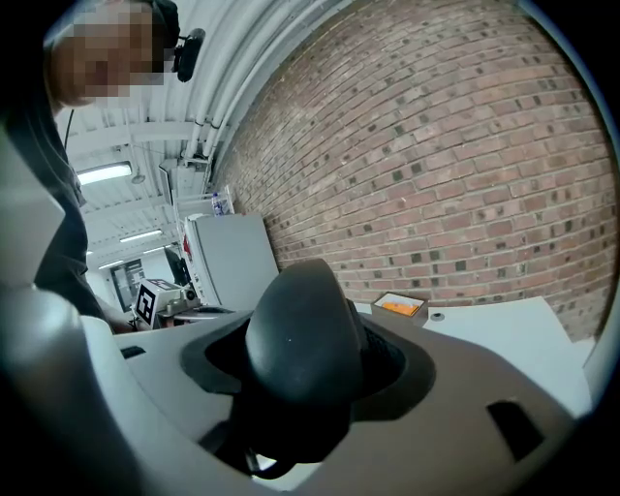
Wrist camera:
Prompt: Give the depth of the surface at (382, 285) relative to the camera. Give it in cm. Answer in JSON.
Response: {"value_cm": 68}

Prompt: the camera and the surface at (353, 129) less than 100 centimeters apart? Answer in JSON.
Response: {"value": true}

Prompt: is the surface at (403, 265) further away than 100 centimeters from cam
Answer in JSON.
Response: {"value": false}

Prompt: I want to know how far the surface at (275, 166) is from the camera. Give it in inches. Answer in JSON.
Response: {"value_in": 39}

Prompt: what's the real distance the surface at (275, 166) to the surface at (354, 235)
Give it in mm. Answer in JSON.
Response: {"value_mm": 767}

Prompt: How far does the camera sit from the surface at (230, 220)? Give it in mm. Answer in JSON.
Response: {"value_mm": 955}

